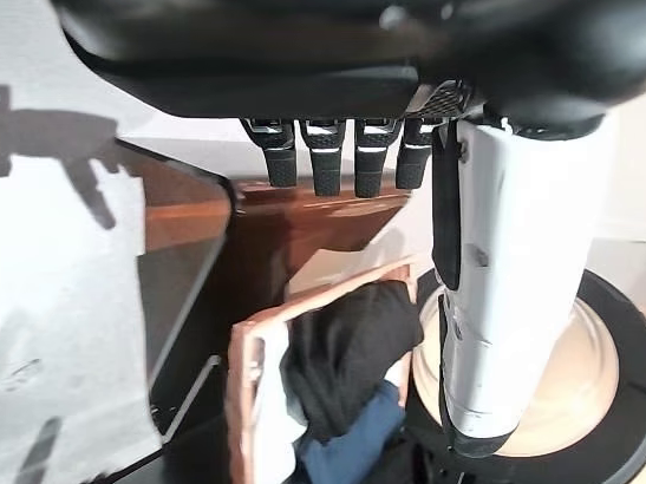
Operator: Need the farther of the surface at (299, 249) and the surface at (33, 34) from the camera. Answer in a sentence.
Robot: Comparing the surface at (33, 34) and the surface at (299, 249), the more distant object is the surface at (33, 34).
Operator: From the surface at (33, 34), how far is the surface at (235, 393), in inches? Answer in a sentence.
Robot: The Euclidean distance from the surface at (33, 34) to the surface at (235, 393) measures 19.7 in.
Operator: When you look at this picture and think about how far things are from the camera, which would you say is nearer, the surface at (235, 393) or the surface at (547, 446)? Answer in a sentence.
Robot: The nearer to the camera, of the surface at (235, 393) and the surface at (547, 446), is the surface at (235, 393).
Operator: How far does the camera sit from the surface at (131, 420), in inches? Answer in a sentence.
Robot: From where the picture was taken, the surface at (131, 420) is about 24.7 in away.
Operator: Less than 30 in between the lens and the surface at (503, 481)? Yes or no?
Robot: Yes
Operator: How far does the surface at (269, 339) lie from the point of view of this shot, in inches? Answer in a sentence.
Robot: Looking through the camera, the surface at (269, 339) is about 12.2 in away.
